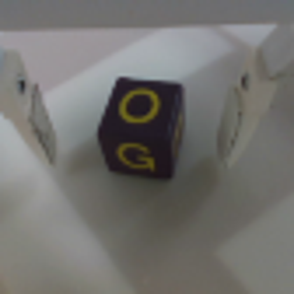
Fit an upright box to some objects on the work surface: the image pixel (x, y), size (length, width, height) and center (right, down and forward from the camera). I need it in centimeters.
1. dark purple letter cube: [141, 127], [3.8, 3.6, 3.6], [-0.1, -0.8, 18.9] cm

